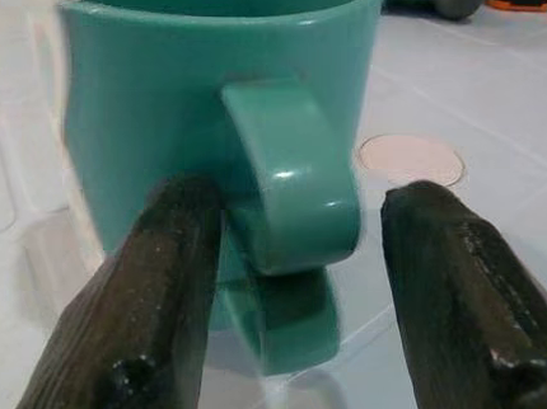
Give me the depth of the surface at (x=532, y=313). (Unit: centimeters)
6.2
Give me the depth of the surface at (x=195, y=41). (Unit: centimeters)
8.9
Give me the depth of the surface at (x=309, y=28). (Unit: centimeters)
9.4
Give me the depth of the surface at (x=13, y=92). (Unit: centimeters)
27.5
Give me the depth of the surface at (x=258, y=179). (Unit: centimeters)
8.2
